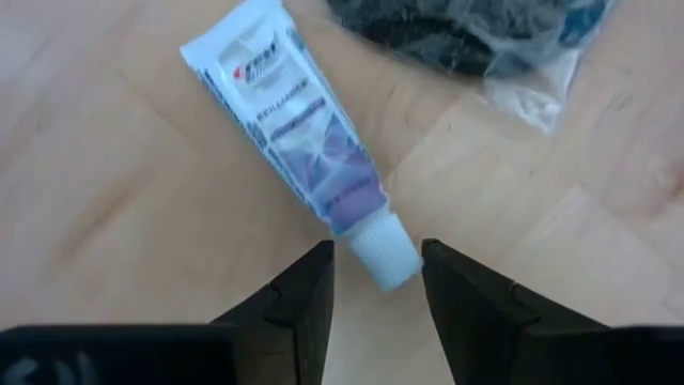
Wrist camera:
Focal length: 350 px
Looking at this photo, what's the depth of pixel (111,200)?
Its depth is about 0.117 m.
i need the depth for pixel (646,240)
Pixel (646,240) sits about 0.110 m away.
At what distance from the camera does the small white tube at (300,139) appear?
Roughly 0.093 m from the viewpoint.
I want to know how far pixel (460,124) is from the camera.
Around 0.112 m.
